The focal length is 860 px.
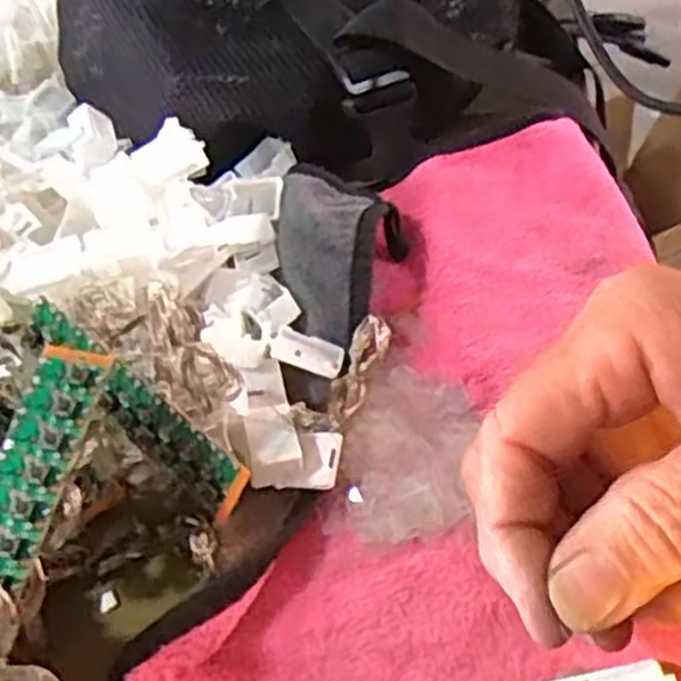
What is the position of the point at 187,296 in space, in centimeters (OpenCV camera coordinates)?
(-6.4, -1.9, 37.1)

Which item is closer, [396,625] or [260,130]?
[396,625]

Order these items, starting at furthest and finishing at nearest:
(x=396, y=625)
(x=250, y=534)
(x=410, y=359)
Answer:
(x=410, y=359) > (x=250, y=534) > (x=396, y=625)

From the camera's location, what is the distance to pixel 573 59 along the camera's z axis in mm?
473

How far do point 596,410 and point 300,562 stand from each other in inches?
5.33

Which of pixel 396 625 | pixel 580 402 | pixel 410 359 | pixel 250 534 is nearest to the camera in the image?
pixel 580 402

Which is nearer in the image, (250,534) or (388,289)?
(250,534)

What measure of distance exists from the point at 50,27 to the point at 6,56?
33 millimetres

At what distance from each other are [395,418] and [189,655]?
0.107m

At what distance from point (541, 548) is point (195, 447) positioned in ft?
0.438

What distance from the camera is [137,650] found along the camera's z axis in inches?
10.39

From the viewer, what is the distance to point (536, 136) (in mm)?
406

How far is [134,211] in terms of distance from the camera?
36.9 cm

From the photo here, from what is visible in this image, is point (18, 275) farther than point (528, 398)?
Yes

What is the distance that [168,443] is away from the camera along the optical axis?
0.980ft

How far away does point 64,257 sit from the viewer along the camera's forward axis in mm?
355

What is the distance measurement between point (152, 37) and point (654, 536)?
365 millimetres

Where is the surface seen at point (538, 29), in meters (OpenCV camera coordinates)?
(0.111, -0.175, 0.462)

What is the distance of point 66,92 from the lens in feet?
1.643

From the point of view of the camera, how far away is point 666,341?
0.197 meters

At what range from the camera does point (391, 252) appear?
40.2cm

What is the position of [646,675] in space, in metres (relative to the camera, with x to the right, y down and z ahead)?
(0.065, 0.070, 0.183)

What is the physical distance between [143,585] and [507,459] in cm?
16.4
